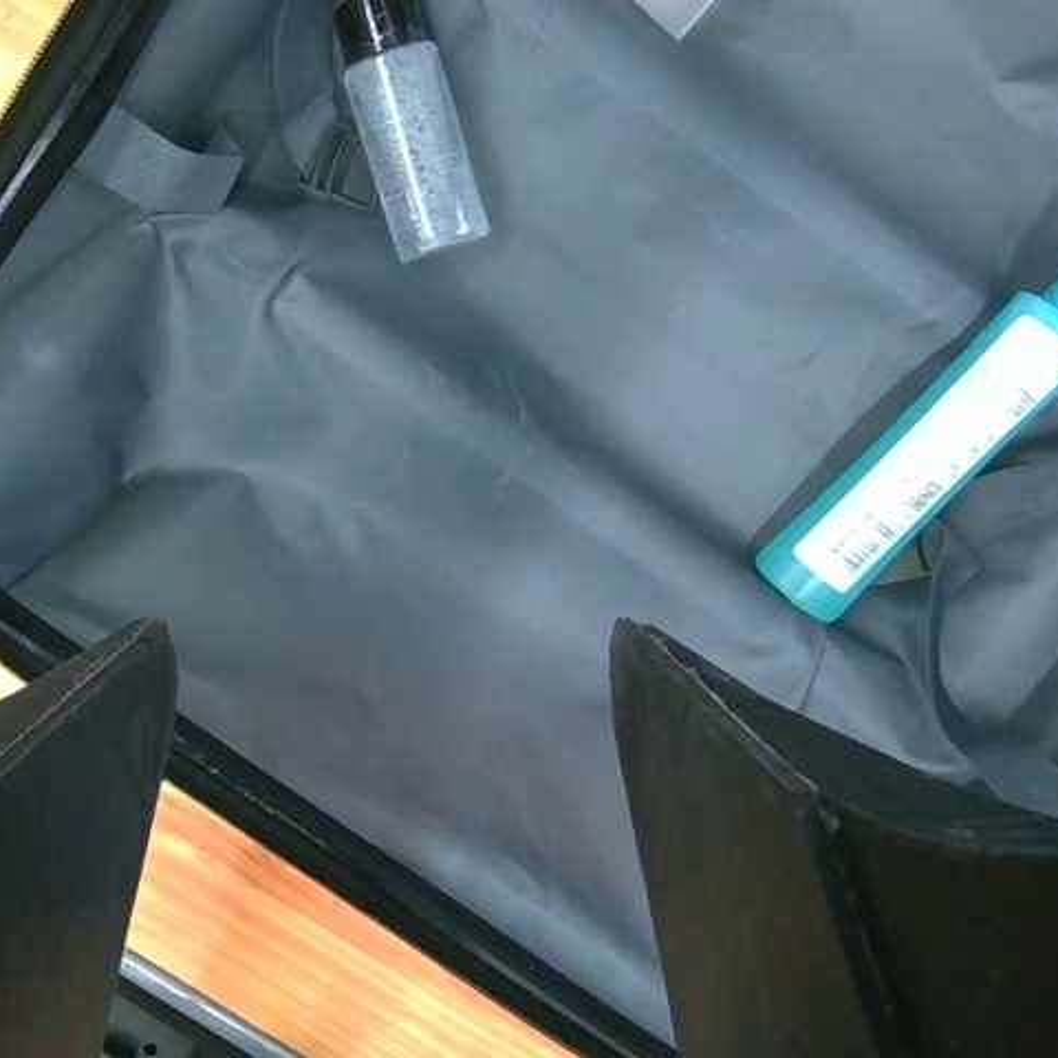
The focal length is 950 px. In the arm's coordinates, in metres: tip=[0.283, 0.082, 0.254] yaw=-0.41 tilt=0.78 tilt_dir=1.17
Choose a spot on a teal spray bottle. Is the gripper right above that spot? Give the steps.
Teal spray bottle: at (1037, 347)
Spot straight below the gripper: (392, 512)
Error right in the picture ≈ 0.220 m
Error up in the picture ≈ 0.059 m
Picture right, in the arm's axes = (cos(yaw), sin(yaw)) = (cos(-0.41), sin(-0.41)) = (0.917, -0.399)
Picture up, in the arm's axes = (-sin(yaw), cos(yaw)) = (0.399, 0.917)
Move = error right · picture right + error up · picture up = 0.220 · (0.917, -0.399) + 0.059 · (0.399, 0.917) = (0.225, -0.034) m
New position = tip + move = (0.283, 0.082) + (0.225, -0.034) = (0.508, 0.048) m
Length of the move = √(0.225² + (-0.034)²) = 0.228 m
Lined up (within 0.02 m)? 0.228 ≥ 0.02, so no
